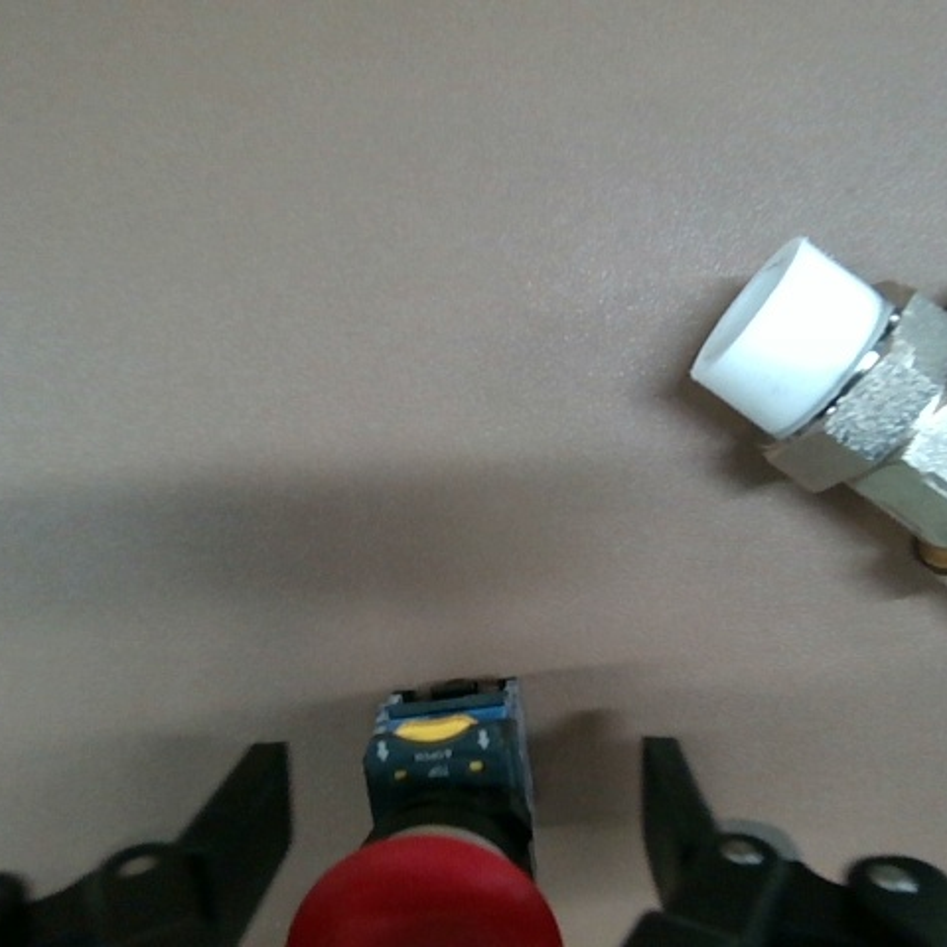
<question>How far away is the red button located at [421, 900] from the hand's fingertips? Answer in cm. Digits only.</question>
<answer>6.5</answer>
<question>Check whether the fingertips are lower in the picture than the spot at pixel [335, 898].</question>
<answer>no</answer>
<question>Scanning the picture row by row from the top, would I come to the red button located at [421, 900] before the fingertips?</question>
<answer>no</answer>
